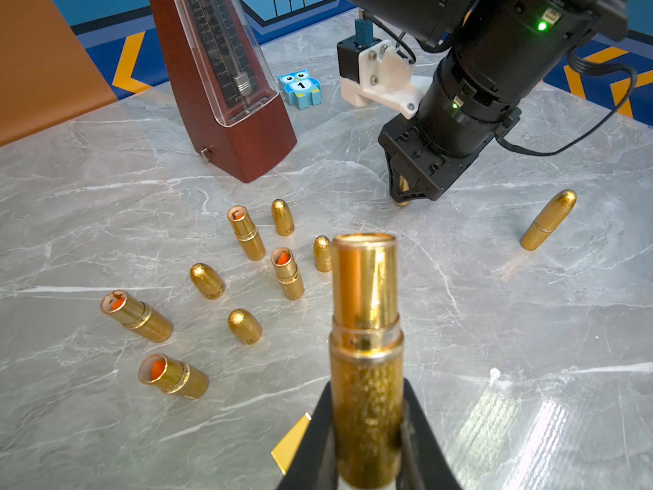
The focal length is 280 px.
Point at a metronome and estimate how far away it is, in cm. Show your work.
Position in the image: (231, 107)
Edges: (174, 95), (262, 57)
Span in the image = sqrt((262 - 174)^2 + (95 - 57)^2) = 96 px
Real span ≈ 10.2 cm
Depth = focal length * real span / span in the image = 280 * 10.2 / 96 = 29.8 cm
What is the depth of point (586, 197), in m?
0.34
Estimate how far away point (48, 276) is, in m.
0.26
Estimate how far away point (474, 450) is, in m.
0.20
